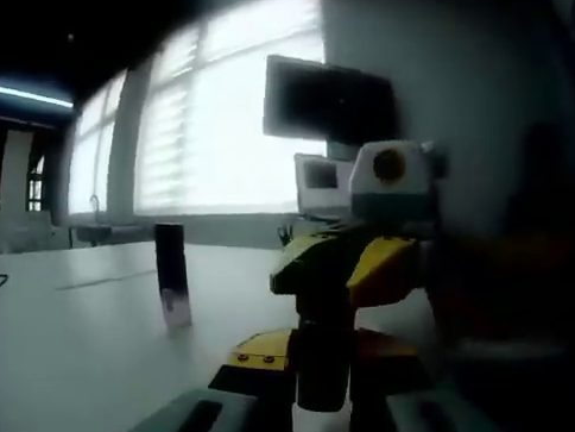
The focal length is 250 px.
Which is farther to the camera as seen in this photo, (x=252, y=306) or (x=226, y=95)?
(x=226, y=95)

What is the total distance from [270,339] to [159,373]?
0.462 feet

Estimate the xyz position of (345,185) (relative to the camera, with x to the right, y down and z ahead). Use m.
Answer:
(0.257, -0.140, 1.113)

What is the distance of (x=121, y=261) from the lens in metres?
0.628

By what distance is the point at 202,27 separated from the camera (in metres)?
1.806

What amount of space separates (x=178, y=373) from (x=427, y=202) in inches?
9.65

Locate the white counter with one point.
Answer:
(64,350)

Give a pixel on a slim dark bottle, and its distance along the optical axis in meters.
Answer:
(170, 273), 0.264 meters

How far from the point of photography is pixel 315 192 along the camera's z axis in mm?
1030

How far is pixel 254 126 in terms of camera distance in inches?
59.04

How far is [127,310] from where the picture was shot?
294mm

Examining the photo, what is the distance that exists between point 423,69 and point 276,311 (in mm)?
1366

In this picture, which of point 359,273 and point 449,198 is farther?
point 449,198

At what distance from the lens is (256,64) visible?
4.990 ft

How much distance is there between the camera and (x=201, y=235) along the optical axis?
1.656 m

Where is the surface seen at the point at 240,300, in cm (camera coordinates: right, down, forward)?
(-7.4, 12.9, 37.3)

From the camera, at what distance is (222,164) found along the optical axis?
5.234ft

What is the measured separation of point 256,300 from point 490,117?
1324 mm

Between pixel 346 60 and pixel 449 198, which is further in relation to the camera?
pixel 346 60
